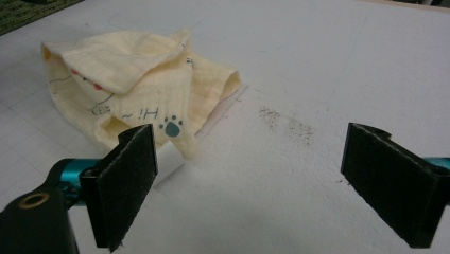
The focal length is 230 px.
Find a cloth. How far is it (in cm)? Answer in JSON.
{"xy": [130, 78], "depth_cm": 17.5}
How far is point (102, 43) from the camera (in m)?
0.209
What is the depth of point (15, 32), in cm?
35.2
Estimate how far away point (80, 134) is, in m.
0.199
